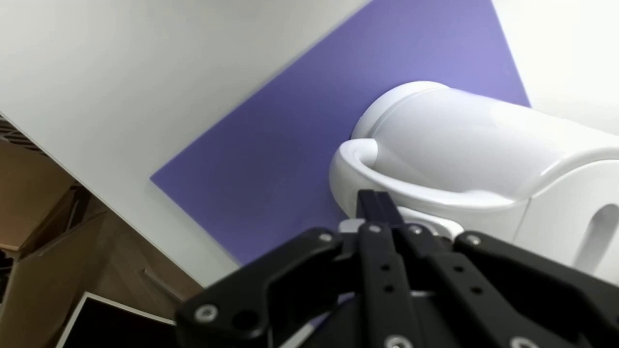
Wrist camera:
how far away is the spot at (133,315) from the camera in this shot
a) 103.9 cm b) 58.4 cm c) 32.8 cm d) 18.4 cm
a
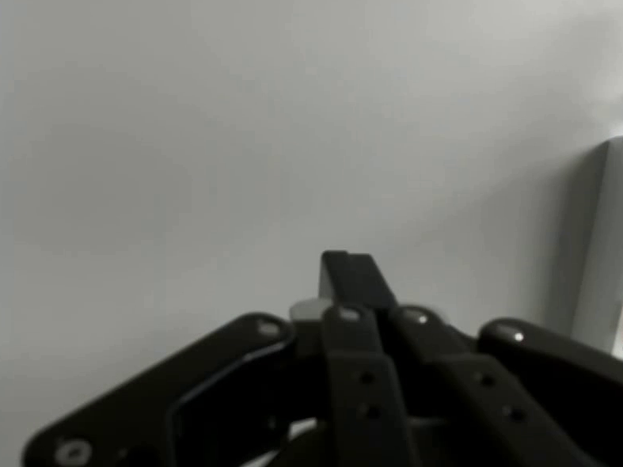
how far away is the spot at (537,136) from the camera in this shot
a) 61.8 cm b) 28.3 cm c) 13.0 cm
b
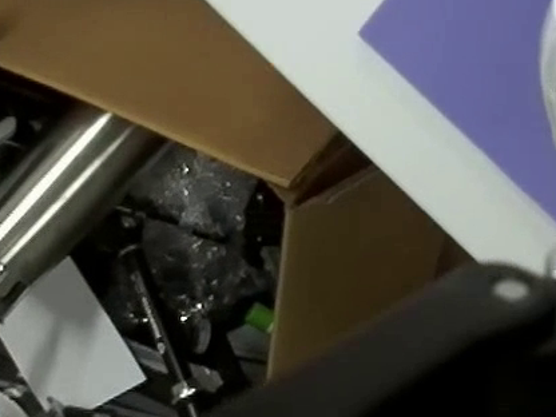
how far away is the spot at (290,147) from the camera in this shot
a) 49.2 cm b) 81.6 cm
b
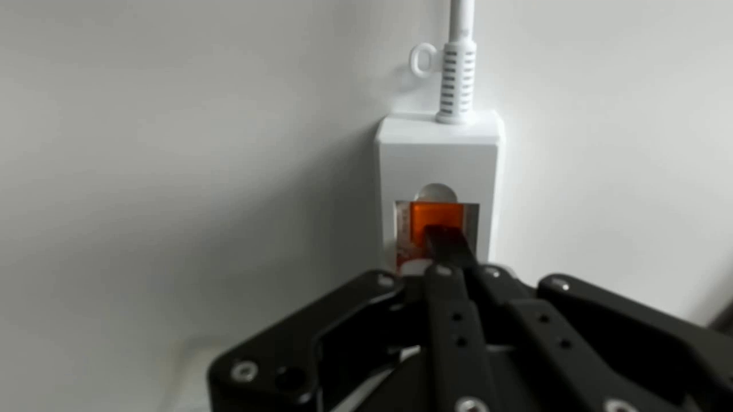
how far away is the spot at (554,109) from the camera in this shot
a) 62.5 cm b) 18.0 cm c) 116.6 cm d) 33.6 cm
b
